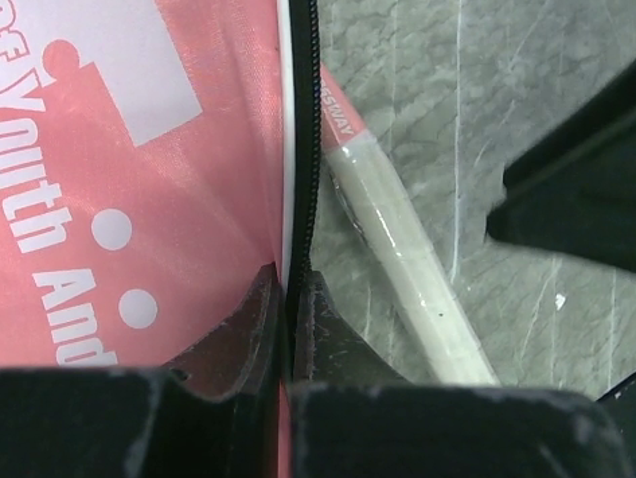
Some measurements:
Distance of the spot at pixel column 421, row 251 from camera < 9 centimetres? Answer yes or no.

no

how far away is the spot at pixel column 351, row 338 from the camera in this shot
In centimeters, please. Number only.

9.5

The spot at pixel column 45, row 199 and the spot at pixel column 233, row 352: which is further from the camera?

spot at pixel column 45, row 199

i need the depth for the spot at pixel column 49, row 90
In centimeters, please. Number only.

17.6

